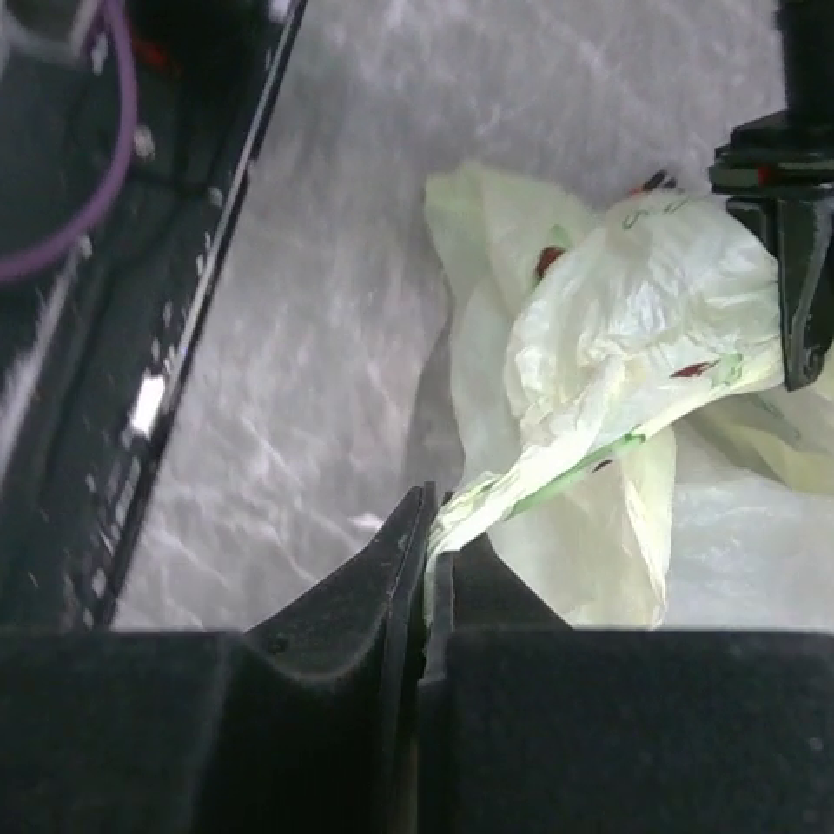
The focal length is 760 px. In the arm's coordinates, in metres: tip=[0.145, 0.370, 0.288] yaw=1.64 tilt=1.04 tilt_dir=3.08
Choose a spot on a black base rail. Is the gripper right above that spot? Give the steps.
Black base rail: at (150, 346)
Going straight down, the gripper lands at: (349, 524)
Error right in the image ≈ -0.107 m
Error up in the image ≈ 0.093 m
Image right, in the arm's axes = (cos(yaw), sin(yaw)) = (cos(1.64), sin(1.64)) = (-0.069, 0.998)
Image up, in the arm's axes = (-sin(yaw), cos(yaw)) = (-0.998, -0.069)
Move = error right · image right + error up · image up = -0.107 · (-0.069, 0.998) + 0.093 · (-0.998, -0.069) = (-0.085, -0.113) m
New position = tip + move = (0.145, 0.370) + (-0.085, -0.113) = (0.060, 0.257) m
Distance to move = √((-0.085)² + (-0.113)²) = 0.141 m
Lined up (within 0.02 m)? 0.141 ≥ 0.02, so no
